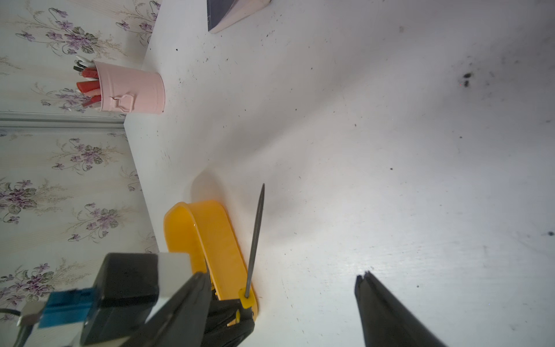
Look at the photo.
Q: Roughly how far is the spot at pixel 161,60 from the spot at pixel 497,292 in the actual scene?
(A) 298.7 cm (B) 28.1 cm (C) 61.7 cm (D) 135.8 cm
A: C
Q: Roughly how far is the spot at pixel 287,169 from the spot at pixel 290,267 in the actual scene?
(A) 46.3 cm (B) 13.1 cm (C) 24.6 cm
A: B
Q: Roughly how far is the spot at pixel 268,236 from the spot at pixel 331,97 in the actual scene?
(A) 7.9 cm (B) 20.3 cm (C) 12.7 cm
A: B
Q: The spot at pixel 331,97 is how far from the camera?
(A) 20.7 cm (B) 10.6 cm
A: A
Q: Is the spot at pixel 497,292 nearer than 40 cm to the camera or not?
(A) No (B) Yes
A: B
